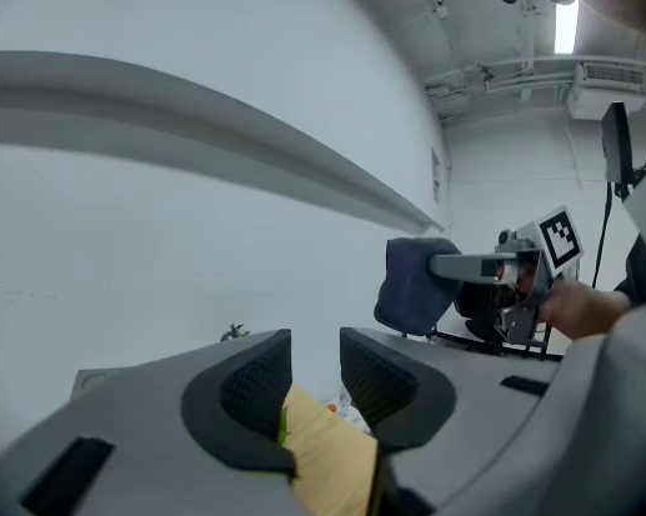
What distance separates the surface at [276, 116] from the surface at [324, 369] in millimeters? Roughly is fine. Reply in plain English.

Best guess: 1110 mm.

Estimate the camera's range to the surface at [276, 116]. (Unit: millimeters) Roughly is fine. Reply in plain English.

The depth is 401 mm.

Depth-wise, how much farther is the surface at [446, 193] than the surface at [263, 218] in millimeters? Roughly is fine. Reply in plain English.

Depth difference is 1591 mm.

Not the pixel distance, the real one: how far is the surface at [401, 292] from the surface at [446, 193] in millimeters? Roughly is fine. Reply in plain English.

They're about 2666 mm apart.

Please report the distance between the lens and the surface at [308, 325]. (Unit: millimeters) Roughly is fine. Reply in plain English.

Approximately 809 mm.

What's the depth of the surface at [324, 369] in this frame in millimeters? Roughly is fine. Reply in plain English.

Somewhere near 944 mm.

